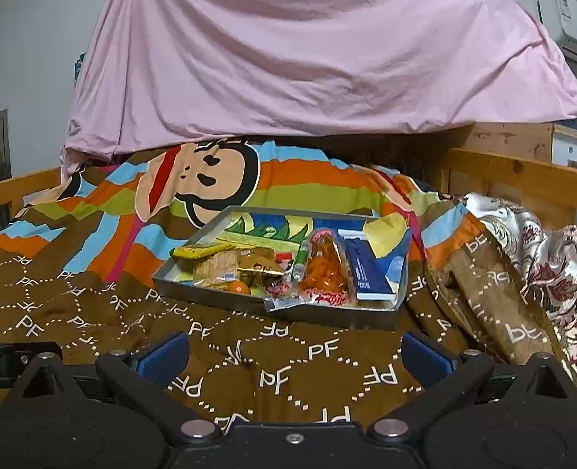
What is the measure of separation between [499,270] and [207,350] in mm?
351

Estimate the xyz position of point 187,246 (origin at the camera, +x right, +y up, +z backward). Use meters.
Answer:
(-0.167, -0.019, -0.527)

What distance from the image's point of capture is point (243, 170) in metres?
0.73

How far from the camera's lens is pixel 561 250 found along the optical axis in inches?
11.93

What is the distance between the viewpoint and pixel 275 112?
2.610 feet

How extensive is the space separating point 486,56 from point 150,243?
854mm

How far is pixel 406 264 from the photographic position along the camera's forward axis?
0.43 meters

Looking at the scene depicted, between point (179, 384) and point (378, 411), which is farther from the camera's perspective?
point (179, 384)

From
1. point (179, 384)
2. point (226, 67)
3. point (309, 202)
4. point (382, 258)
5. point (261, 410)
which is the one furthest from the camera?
point (226, 67)

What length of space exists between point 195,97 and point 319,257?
2.230 ft

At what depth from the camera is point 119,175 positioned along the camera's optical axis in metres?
0.76

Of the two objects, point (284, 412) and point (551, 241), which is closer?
point (284, 412)

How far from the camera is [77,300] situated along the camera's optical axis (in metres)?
0.38

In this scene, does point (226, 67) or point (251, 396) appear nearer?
point (251, 396)

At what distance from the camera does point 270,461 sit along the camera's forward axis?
1.80 inches

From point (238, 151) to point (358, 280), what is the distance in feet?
1.67

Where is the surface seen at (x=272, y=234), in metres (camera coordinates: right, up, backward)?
(-0.030, -0.001, -0.604)

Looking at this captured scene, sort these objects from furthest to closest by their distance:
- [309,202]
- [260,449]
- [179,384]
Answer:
[309,202]
[179,384]
[260,449]

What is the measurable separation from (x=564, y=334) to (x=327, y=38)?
80.4cm

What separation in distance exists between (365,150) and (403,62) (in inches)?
11.41

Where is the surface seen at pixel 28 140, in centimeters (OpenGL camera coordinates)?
(-118.5, 45.1, -110.9)

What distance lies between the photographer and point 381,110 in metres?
0.73

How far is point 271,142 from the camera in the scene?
2.621 feet
